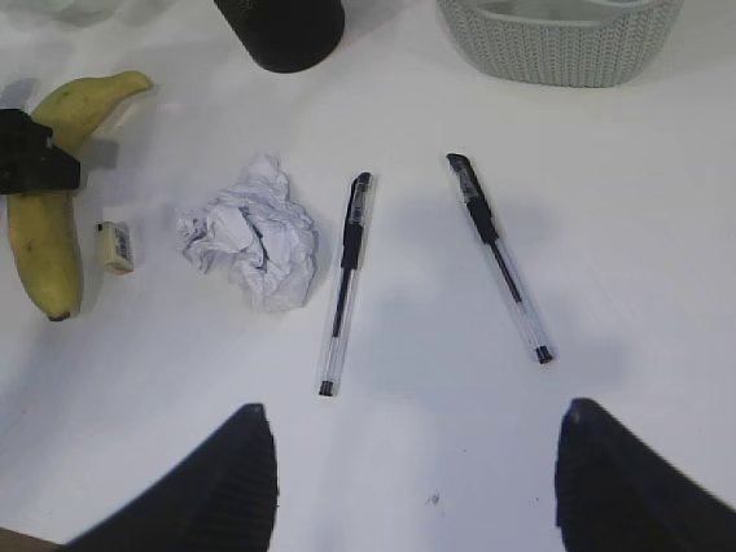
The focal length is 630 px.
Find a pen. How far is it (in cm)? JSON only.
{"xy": [476, 204], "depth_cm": 40.4}
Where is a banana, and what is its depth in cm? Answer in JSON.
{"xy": [42, 219], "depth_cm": 43.9}
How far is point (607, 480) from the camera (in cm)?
9.3
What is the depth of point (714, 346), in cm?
35.4
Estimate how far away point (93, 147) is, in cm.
49.8
